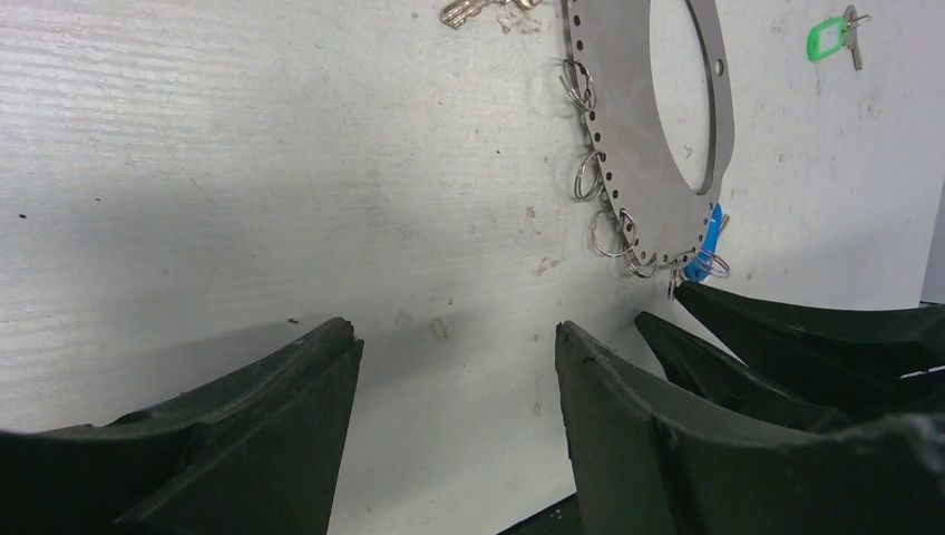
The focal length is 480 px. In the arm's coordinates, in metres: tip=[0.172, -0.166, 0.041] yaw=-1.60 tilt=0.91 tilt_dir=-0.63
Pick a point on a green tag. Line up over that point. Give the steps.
Green tag: pixel (828, 33)
Going straight down, the gripper lands at: (401, 305)
Offset right in the image ≈ 0.323 m
Offset up in the image ≈ 0.148 m
Image right, in the arm's axes = (cos(yaw), sin(yaw)) = (cos(-1.60), sin(-1.60)) = (-0.029, -1.000)
Image up, in the arm's axes = (-sin(yaw), cos(yaw)) = (1.000, -0.029)
Move = offset right * image right + offset up * image up = 0.323 * (-0.029, -1.000) + 0.148 * (1.000, -0.029) = (0.139, -0.327) m
Goal = tip + move = (0.172, -0.166) + (0.139, -0.327) = (0.311, -0.493) m
Length of the move = sqrt(0.139^2 + (-0.327)^2) = 0.355 m
Lined up before the move (within 0.02 m)? 0.355 >= 0.02, so no
